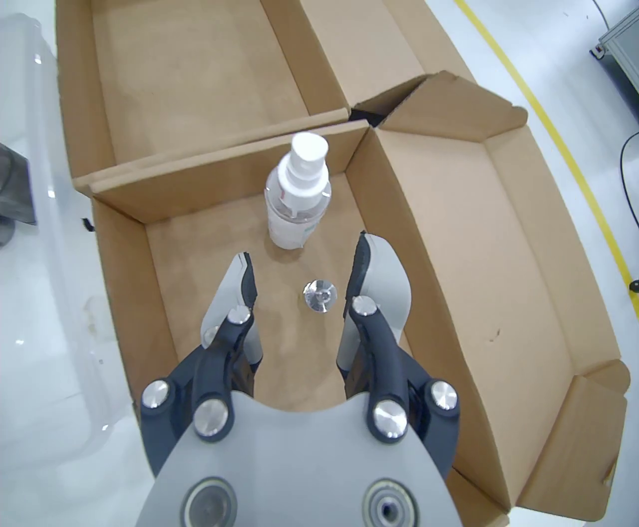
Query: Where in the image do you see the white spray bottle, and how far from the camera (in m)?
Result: (x=297, y=198), 0.123 meters
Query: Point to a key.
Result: Key not visible
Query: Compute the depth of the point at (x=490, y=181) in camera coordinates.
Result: Approximately 0.270 meters
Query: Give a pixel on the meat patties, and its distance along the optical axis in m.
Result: Meat patties not visible
